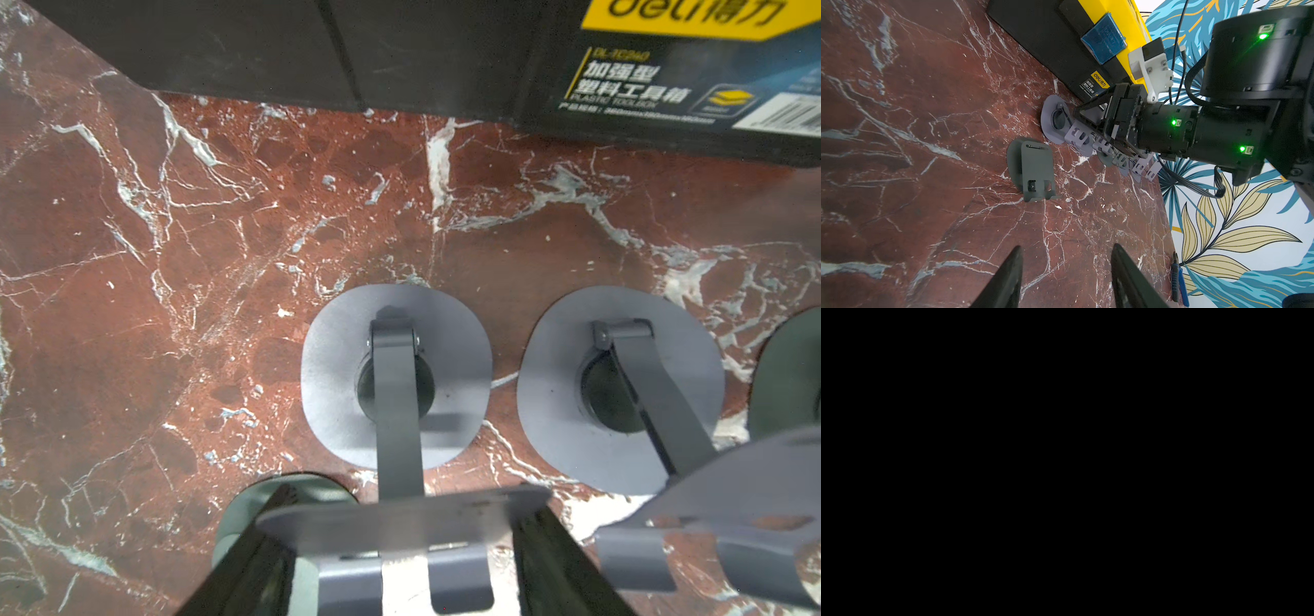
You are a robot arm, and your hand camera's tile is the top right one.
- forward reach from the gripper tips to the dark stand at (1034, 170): 15.1 centimeters
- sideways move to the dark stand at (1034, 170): Left by 4.7 centimeters
